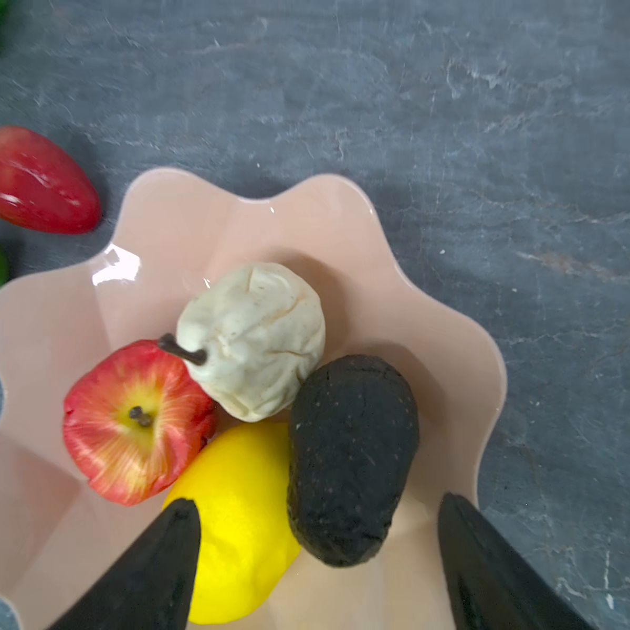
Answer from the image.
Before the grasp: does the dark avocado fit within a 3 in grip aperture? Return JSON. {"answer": true}
